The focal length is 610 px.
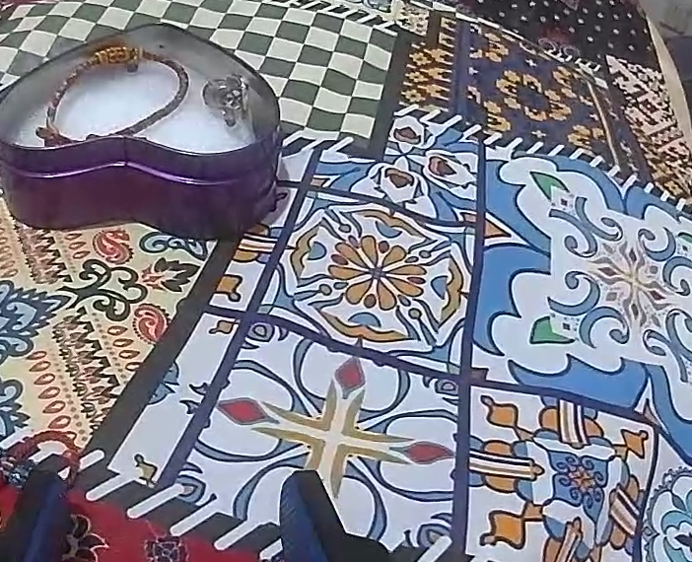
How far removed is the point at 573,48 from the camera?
1.754ft

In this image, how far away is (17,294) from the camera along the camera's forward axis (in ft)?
0.544

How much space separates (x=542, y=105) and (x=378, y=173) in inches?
4.95

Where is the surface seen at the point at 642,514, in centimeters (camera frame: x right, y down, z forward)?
(9.2, 6.3, 15.5)

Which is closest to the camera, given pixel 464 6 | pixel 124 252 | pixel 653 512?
pixel 653 512

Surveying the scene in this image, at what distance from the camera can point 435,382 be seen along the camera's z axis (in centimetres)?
17.4

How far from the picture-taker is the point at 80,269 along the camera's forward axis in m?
0.177

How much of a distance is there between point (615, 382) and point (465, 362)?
0.054 m

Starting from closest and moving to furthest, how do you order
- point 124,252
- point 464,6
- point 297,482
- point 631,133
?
point 297,482 < point 124,252 < point 631,133 < point 464,6

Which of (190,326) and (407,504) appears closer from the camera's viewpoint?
(407,504)

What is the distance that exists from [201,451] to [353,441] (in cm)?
3.8

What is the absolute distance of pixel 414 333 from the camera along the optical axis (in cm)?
18.5

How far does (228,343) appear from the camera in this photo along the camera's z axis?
169mm

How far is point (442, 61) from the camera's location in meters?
0.302

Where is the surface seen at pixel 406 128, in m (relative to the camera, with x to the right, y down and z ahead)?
(0.028, -0.065, 0.259)

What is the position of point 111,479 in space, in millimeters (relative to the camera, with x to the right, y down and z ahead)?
(-51, 45, 124)

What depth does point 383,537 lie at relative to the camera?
0.122 metres

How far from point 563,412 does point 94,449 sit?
0.130 meters

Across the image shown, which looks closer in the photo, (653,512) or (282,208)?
(653,512)

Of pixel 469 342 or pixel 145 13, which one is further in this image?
pixel 145 13

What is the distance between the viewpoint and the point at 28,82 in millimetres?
196

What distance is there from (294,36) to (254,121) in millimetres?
106

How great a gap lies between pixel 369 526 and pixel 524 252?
5.02 inches
